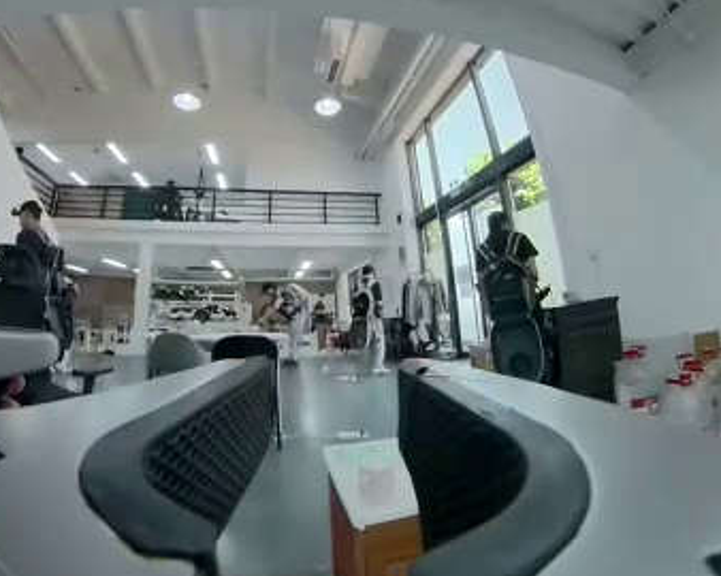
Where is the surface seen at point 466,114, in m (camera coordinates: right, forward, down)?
(1.749, 4.482, -2.671)

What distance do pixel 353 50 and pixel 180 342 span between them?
196.36 inches

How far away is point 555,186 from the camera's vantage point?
2.840 metres

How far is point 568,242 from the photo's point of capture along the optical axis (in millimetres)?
2806

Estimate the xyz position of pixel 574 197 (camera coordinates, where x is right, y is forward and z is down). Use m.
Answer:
(2.020, 2.647, -0.740)

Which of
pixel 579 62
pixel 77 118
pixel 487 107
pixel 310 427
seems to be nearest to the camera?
pixel 579 62

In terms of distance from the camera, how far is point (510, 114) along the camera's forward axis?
359.0 centimetres

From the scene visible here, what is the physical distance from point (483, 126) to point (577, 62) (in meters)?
2.740

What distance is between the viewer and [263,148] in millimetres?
6410

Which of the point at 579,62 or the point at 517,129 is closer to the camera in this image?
the point at 579,62

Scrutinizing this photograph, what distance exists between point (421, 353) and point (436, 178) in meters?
3.054

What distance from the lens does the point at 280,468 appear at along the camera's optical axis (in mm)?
1853

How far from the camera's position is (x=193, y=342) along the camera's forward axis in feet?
6.664

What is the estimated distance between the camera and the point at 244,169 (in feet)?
21.058

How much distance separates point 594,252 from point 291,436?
2.900m

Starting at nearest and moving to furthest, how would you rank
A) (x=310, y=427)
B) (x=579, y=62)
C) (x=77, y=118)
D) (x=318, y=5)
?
(x=318, y=5), (x=579, y=62), (x=310, y=427), (x=77, y=118)

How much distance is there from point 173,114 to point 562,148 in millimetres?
7185

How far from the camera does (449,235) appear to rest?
5351 mm

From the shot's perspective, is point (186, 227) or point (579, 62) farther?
point (186, 227)

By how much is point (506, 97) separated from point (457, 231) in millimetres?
2230

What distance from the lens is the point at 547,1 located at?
51.98 inches

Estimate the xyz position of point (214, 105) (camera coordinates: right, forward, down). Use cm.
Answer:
(-326.4, 585.4, -392.5)

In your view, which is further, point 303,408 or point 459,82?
point 459,82
